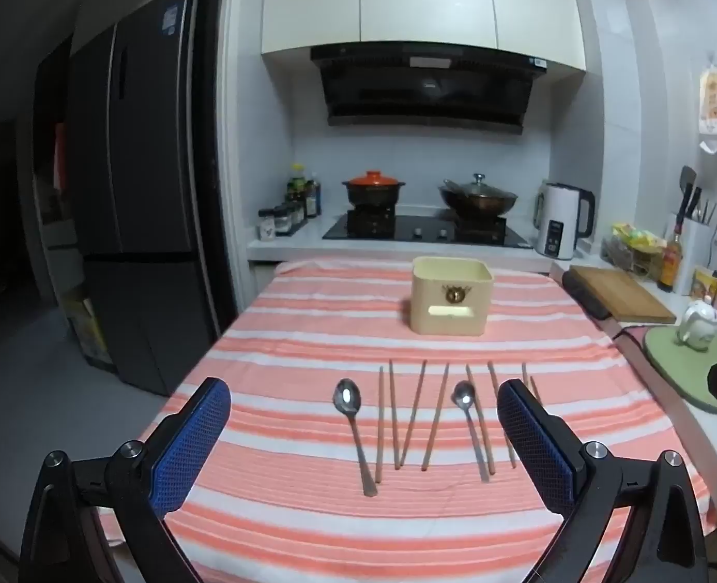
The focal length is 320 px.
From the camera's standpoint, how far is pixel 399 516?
0.946 ft

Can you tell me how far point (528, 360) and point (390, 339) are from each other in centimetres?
27.8

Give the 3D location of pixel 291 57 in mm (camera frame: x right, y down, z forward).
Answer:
(-271, -937, 1012)

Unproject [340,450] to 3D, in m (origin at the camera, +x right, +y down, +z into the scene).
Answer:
(-0.024, 0.209, 0.382)

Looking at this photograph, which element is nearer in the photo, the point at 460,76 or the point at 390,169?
the point at 460,76

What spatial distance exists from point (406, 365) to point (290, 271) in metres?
0.540

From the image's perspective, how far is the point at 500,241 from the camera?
1.067 m

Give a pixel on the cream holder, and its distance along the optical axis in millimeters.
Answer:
[451, 302], 602 millimeters

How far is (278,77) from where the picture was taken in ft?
3.667

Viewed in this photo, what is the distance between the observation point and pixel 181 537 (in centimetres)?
23.7

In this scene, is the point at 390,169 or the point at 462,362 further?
the point at 390,169

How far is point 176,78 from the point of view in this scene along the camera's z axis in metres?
0.759

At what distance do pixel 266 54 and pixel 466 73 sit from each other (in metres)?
0.786

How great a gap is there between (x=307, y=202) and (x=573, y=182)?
1.180m

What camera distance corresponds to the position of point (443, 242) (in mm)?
1037

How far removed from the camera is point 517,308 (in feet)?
2.379

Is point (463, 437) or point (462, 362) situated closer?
point (463, 437)

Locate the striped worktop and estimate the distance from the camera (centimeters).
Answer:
(312, 542), 25.8 centimeters

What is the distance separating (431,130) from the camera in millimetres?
1309
